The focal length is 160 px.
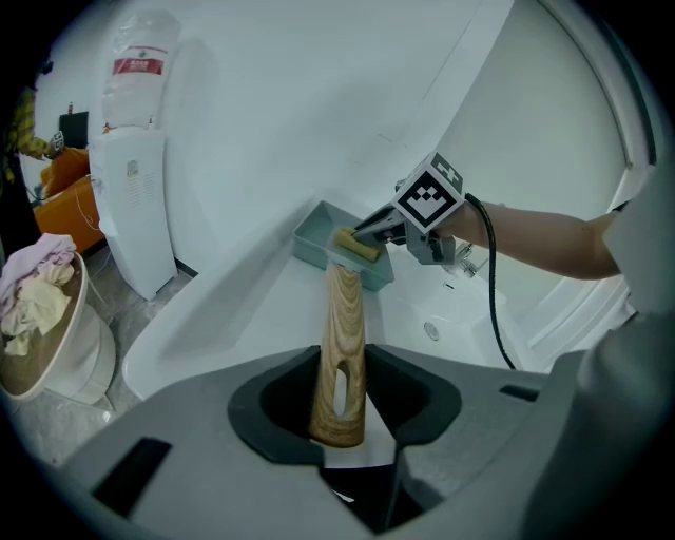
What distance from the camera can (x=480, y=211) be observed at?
0.534 feet

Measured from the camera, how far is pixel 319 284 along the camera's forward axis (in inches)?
8.57

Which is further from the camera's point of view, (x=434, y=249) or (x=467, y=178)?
(x=467, y=178)

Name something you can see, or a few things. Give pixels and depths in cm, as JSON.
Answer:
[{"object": "drain", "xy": [431, 330], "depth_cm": 45.7}, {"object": "white sink", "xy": [244, 307], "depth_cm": 14.1}, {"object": "wooden handle", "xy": [345, 307], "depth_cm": 12.0}]

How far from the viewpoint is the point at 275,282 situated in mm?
186

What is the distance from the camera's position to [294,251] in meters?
0.23

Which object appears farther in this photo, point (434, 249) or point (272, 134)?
point (272, 134)

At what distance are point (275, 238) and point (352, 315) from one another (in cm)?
17.0

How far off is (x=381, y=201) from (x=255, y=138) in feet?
1.47

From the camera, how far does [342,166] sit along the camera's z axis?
1.354ft

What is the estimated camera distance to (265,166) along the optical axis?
431mm

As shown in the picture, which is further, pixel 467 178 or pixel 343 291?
pixel 467 178

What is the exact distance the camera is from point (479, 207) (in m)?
0.16

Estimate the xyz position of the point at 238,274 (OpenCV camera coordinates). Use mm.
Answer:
(-102, 6, 146)

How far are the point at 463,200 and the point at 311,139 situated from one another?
1.417 feet

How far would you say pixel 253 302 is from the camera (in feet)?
0.50

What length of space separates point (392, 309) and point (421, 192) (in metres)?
0.35

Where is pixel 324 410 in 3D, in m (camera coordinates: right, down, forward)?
(-0.009, 0.080, 0.072)
